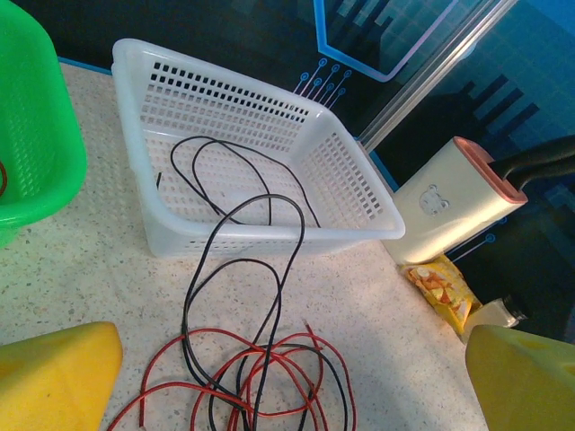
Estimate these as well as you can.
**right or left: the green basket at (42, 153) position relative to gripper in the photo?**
left

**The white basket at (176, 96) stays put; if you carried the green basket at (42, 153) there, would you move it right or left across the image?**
right

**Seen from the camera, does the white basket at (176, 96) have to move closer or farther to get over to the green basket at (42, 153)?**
closer

